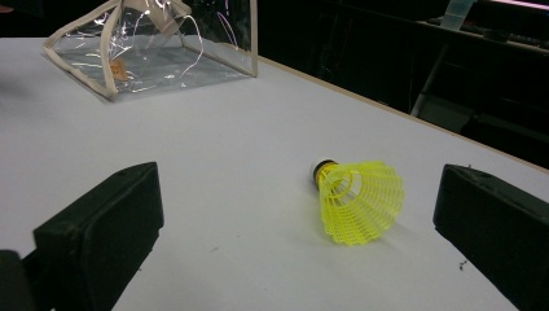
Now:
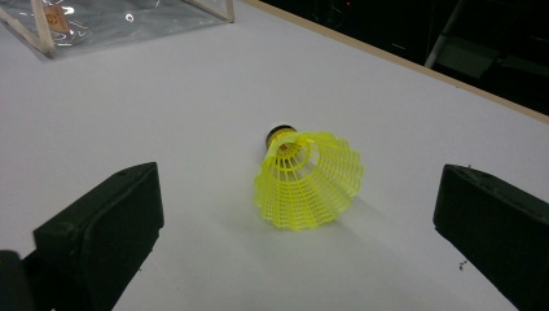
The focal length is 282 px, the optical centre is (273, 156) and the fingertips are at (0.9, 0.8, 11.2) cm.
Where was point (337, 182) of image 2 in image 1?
[379, 205]
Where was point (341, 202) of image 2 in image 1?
[384, 222]
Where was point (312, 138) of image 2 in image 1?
[357, 169]
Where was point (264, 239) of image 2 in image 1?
[326, 251]
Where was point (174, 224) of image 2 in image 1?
[249, 239]
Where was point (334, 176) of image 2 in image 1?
[376, 201]
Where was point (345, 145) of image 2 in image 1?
[390, 173]
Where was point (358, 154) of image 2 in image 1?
[400, 180]
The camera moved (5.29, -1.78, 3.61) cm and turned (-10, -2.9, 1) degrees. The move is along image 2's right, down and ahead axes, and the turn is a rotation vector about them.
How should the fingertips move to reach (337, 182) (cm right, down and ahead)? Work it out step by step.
Match in image 1: (379, 205)
Lens distortion: small
Corrected for the turn = (379, 205) rotated by (10, 2.9, -1) degrees = (394, 154)
Parallax in x = 394 - 337 = 57 px
Pixels from centre = 394 - 273 = 121 px
Depth = (focal length * move right - pixels from centre * move ahead) / parallax = (282 * 5.29 - 121 * 3.61) / 57 = (1491.78 - 436.81) / 57 = 1054.97 / 57 = 18.5 cm
Right of the camera = (x - centre x) * depth / focal length = (337 - 273) * 18.5 / 282 = 4.2 cm
Down from the camera = (y - centre y) * depth / focal length = (182 - 156) * 18.5 / 282 = 1.7 cm
From the fingertips = (right, down, depth) - fingertips = (4.2, 1.7, 18.5) - (0.9, 0.8, 11.2) = (3.3, 0.9, 7.3) cm
Would closing now pinch that exact spot? no
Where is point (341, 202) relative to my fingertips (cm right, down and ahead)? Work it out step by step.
Match in image 1: (384, 222)
Lens distortion: small
Corrected for the turn = (384, 222) rotated by (10, 2.9, -1) degrees = (399, 170)
Parallax in x = 399 - 341 = 58 px
Pixels from centre = 399 - 273 = 126 px
Depth = (focal length * move right - pixels from centre * move ahead) / parallax = (282 * 5.29 - 126 * 3.61) / 58 = (1491.78 - 454.86) / 58 = 1036.92 / 58 = 17.9 cm
Right of the camera = (x - centre x) * depth / focal length = (341 - 273) * 17.9 / 282 = 4.3 cm
Down from the camera = (y - centre y) * depth / focal length = (202 - 156) * 17.9 / 282 = 2.9 cm
From the fingertips = (right, down, depth) - fingertips = (4.3, 2.9, 17.9) - (0.9, 0.8, 11.2) = (3.4, 2.1, 6.7) cm
Would closing now pinch that exact spot? no
